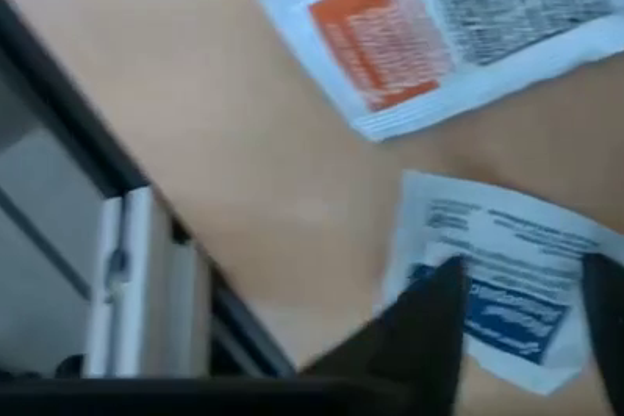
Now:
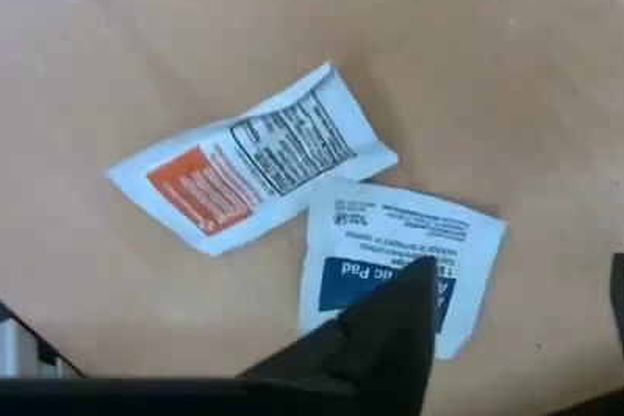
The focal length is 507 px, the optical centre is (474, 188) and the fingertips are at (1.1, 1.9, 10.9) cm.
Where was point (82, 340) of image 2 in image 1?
[215, 225]
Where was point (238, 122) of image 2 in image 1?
out of view
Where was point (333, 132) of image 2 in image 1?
out of view
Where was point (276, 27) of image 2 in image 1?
out of view
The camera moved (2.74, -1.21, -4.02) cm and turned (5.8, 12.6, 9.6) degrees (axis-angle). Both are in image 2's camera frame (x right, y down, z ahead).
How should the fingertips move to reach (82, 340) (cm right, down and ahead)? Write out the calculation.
Match in image 1: (215, 225)
Lens distortion: small, but there's too little parallax to triangulate reliably
Depth by eye ≈ 14.3 cm
Right of the camera = (x - centre x) · depth / focal length = (82 - 474) · 14.3 / 507 = -11.1 cm
Down from the camera = (y - centre y) · depth / focal length = (340 - 188) · 14.3 / 507 = 4.3 cm
From the fingertips = (right, down, depth) - fingertips = (-11.1, 4.3, 14.3) - (1.1, 1.9, 10.9) = (-12.2, 2.4, 3.4) cm
Is that point where the fingertips would close? no
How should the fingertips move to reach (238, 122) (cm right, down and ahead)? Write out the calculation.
Match in image 1: out of view, so can't triangulate
Depth by eye ≈ 11.6 cm
Right of the camera = (x - centre x) · depth / focal length = (238 - 474) · 11.6 / 507 = -5.4 cm
Down from the camera = (y - centre y) · depth / focal length = (122 - 188) · 11.6 / 507 = -1.5 cm
From the fingertips = (right, down, depth) - fingertips = (-5.4, -1.5, 11.6) - (1.1, 1.9, 10.9) = (-6.5, -3.4, 0.7) cm
Is that point where the fingertips would close? no
